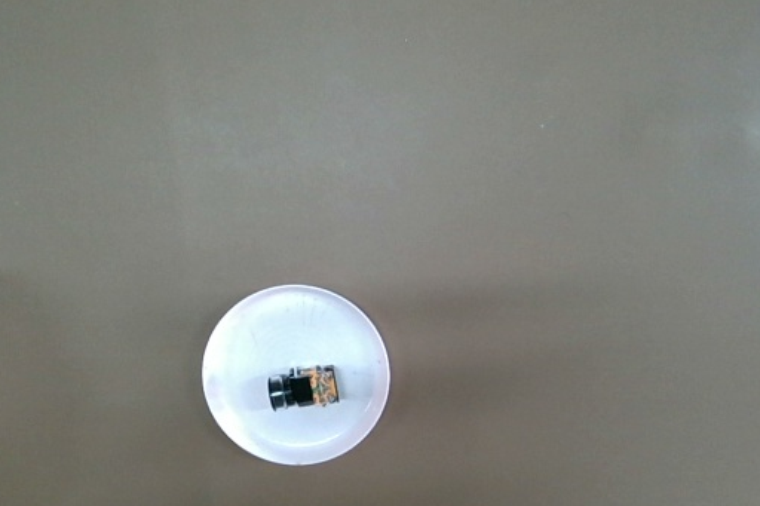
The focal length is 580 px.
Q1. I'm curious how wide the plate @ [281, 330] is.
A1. I'd say 18.6 cm.

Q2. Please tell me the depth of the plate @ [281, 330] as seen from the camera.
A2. Its depth is about 57.4 cm.

